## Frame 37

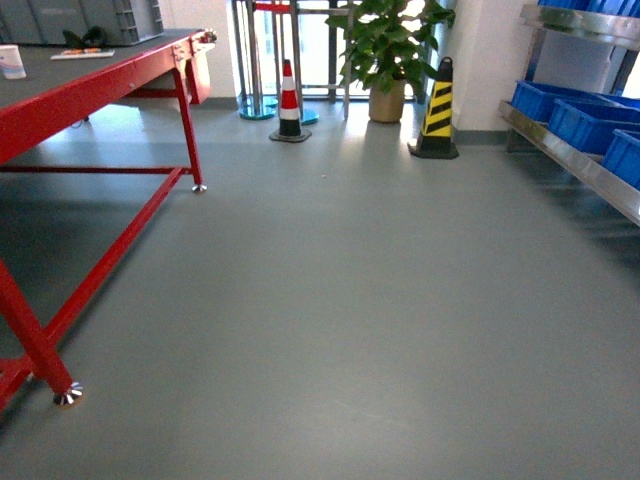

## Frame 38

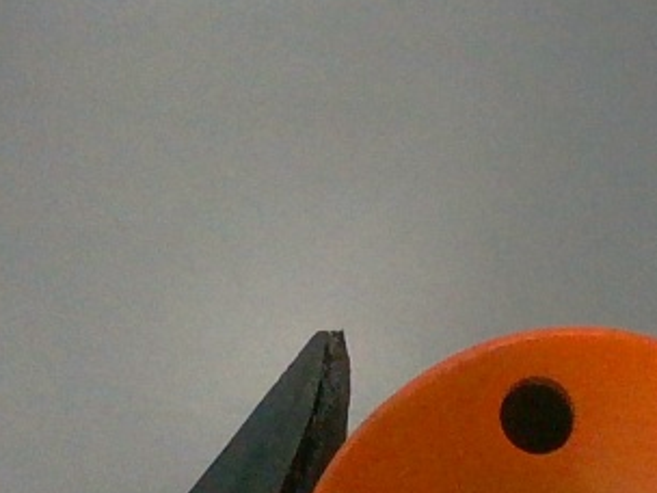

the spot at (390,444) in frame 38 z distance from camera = 6.6 cm
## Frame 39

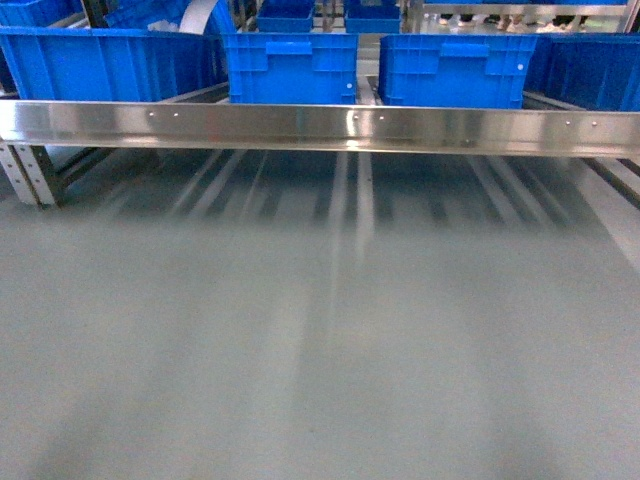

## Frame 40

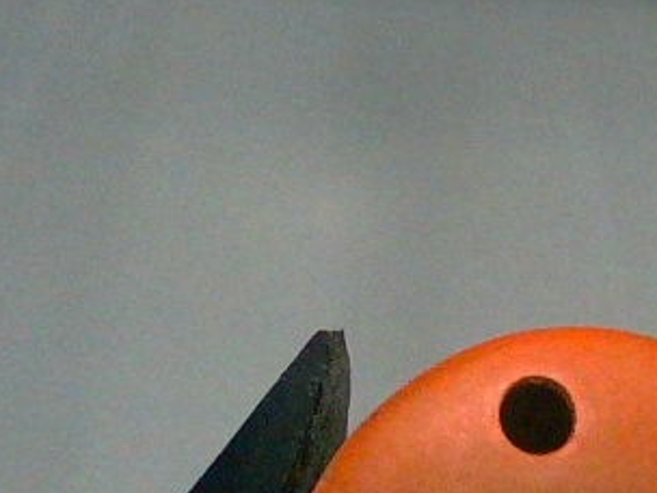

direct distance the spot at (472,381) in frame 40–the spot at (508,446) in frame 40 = 0.6 cm
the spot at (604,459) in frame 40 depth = 6.4 cm
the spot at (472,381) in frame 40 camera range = 7.0 cm
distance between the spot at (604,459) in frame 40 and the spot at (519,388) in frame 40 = 0.8 cm
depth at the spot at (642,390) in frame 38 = 6.7 cm
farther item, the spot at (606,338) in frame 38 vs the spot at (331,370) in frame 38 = the spot at (331,370) in frame 38
